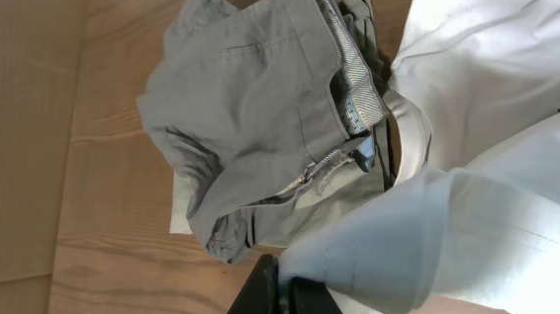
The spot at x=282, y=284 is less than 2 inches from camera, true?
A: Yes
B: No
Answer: B
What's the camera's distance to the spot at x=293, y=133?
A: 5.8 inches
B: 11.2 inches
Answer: B
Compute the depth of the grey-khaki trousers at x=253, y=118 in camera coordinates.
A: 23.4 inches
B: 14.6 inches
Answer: B
